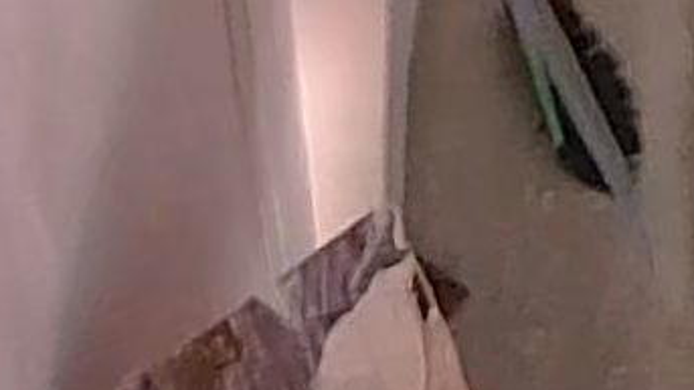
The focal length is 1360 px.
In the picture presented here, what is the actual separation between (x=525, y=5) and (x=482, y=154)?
0.639 feet

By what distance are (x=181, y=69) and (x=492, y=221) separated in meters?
1.278

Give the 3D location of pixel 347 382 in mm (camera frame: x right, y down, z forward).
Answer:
(0, 52, 370)

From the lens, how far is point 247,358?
0.358m

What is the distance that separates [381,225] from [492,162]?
138.9 centimetres

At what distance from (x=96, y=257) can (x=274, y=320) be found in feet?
0.246

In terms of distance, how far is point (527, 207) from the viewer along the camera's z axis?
174.6 cm

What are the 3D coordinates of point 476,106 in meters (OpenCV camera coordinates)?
(0.165, -0.113, 1.740)

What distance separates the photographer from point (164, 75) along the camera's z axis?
47.5cm

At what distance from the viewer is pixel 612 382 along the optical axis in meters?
1.734

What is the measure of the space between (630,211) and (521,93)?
212 millimetres

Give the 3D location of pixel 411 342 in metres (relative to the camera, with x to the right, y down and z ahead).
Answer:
(0.018, 0.041, 0.378)

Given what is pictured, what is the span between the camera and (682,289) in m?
1.749

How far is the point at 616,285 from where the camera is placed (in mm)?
1745

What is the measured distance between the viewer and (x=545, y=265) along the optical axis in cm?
174.7

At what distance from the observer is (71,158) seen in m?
0.373

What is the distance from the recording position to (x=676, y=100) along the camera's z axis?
1.885m
